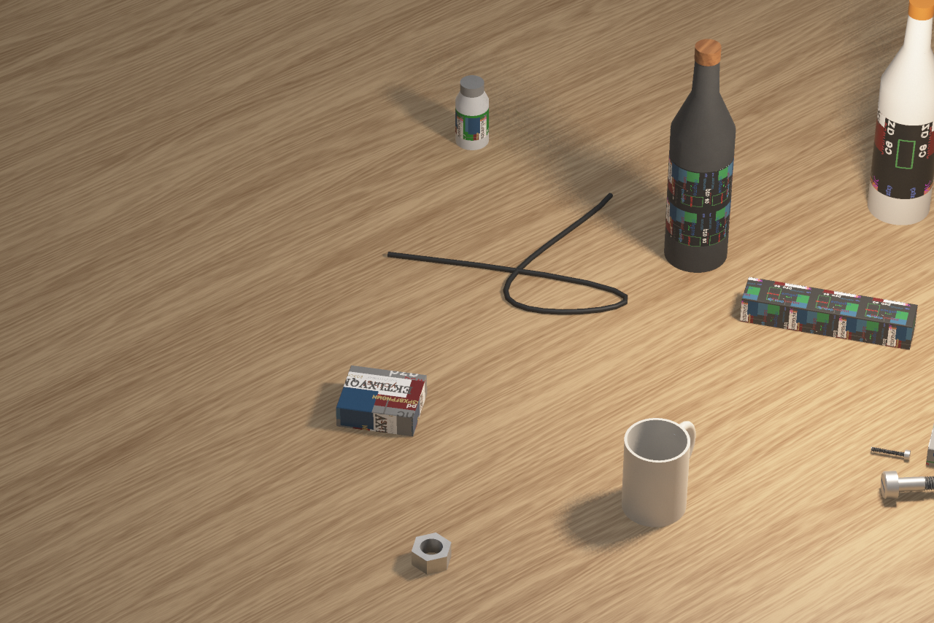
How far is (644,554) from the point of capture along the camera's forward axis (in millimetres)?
3128

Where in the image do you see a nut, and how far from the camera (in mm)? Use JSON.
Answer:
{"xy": [431, 560], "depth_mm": 3095}

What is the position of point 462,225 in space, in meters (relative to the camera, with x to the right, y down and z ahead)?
(-0.005, -0.105, 3.569)

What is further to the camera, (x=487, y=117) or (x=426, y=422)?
(x=487, y=117)

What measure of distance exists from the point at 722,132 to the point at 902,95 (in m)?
0.234

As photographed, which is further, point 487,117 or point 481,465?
point 487,117

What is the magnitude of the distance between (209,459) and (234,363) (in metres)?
0.163

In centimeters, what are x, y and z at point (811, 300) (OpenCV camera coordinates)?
(40.0, -1.3, 340.0)

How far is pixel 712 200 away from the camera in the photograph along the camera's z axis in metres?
3.430

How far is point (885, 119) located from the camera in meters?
3.485

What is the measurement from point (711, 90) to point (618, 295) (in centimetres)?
27.5

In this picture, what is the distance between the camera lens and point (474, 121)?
3658 millimetres

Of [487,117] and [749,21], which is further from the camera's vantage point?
[749,21]

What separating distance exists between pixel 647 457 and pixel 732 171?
1.382 ft

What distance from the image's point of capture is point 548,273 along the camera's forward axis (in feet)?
11.434

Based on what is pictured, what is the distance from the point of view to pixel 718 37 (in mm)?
3877

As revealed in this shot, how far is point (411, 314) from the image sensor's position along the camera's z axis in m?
3.437

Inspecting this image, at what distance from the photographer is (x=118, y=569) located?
3.113m
